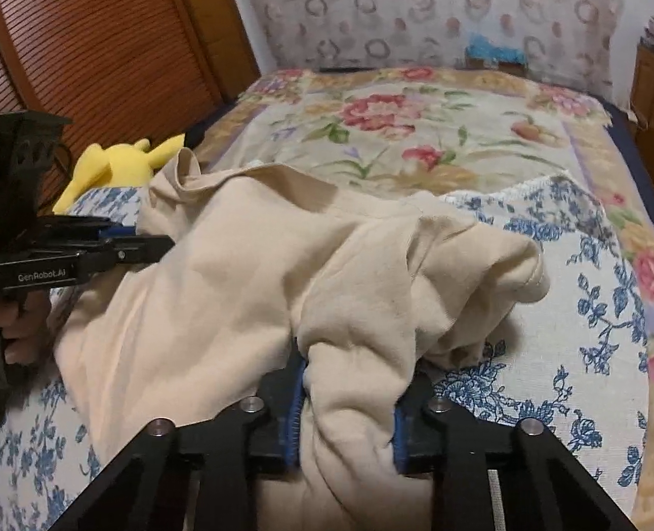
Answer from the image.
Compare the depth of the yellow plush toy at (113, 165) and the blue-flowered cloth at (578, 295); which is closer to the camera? blue-flowered cloth
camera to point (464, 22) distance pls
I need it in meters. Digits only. 1.174
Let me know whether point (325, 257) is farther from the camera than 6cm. yes
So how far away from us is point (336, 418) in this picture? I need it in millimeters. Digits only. 74
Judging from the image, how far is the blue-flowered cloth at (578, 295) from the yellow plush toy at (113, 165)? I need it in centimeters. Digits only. 83.2
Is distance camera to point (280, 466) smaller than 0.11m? yes
